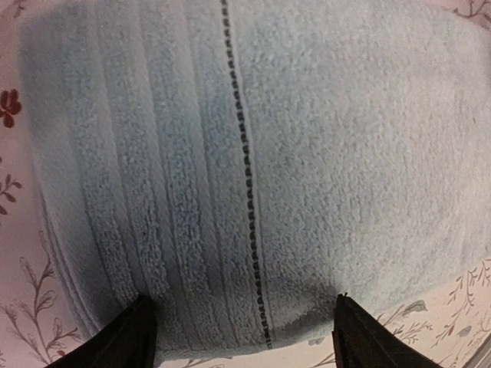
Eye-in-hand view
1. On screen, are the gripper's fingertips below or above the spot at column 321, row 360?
above
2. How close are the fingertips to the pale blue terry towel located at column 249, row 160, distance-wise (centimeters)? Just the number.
5.9
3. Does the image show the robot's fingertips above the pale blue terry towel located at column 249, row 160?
no
